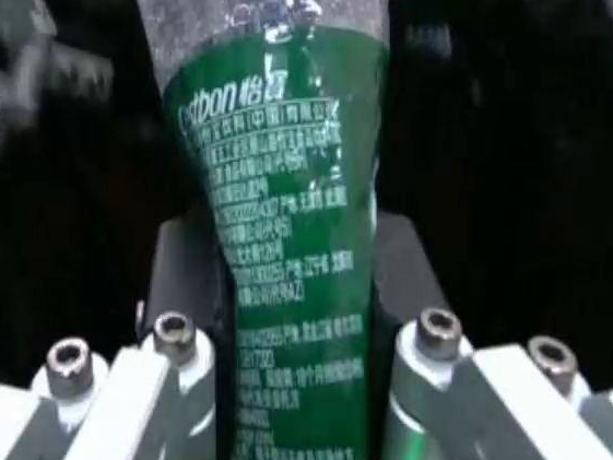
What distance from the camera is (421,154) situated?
21.6 centimetres

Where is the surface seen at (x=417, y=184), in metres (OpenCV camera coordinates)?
(0.043, -0.014, 0.221)

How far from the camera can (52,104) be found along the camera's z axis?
0.560 ft

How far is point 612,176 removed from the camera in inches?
7.20

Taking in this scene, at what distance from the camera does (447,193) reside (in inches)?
8.68

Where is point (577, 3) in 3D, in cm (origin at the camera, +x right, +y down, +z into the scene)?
(8.0, -5.1, 17.2)

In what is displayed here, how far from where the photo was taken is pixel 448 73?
204 mm

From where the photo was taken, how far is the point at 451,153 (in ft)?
0.705

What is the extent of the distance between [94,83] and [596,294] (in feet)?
0.589

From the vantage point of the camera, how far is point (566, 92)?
18.5 centimetres

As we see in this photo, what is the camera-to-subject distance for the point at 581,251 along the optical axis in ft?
0.632

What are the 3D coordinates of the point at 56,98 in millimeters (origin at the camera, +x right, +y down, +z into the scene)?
(-85, -34, 171)

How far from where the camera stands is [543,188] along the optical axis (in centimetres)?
19.9
